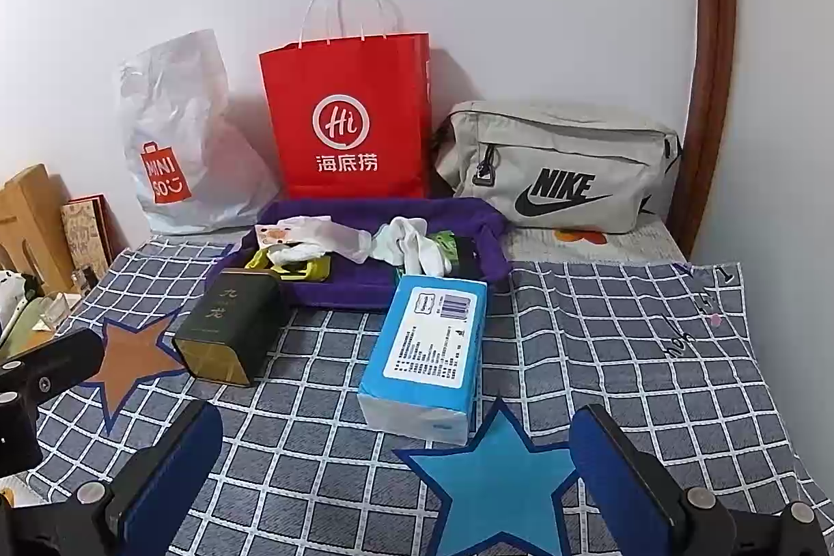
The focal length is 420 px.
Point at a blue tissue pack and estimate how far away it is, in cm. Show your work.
Position in the image: (420, 383)
Edge pixels: (372, 351), (480, 364)
Apparent span = √((480 - 372)² + (364 - 351)²) = 109 px
Physical span ≈ 9.2 cm
Depth = focal length × physical span / apparent span = 420 × 9.2 / 109 = 35.4 cm
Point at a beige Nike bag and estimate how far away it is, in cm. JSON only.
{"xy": [545, 164], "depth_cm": 54.6}
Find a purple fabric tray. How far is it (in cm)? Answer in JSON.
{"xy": [352, 211], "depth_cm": 62.6}
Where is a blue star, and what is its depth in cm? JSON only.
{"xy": [499, 488], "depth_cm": 29.8}
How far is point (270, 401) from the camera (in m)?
0.38
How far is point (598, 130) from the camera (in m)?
0.53
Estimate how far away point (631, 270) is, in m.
0.51
